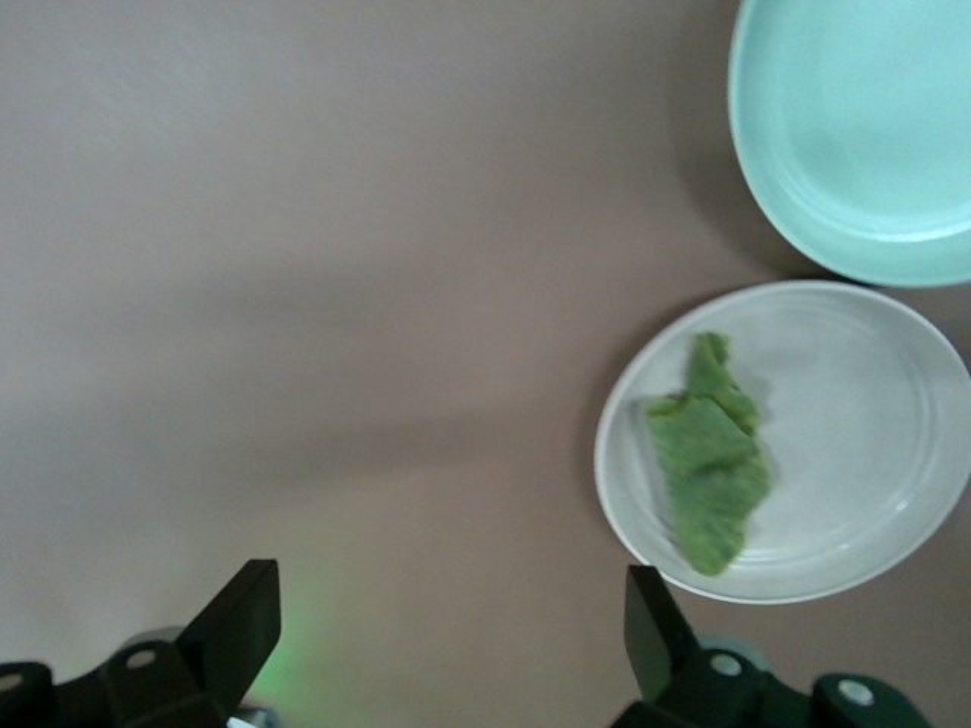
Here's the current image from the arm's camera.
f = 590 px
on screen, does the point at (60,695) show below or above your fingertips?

Below

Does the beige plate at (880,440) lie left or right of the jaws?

Right

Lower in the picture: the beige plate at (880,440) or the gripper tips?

The gripper tips

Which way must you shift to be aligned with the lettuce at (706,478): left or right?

Right

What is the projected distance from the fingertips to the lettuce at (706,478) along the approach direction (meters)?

0.164m

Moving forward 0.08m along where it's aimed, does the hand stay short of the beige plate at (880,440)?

Yep

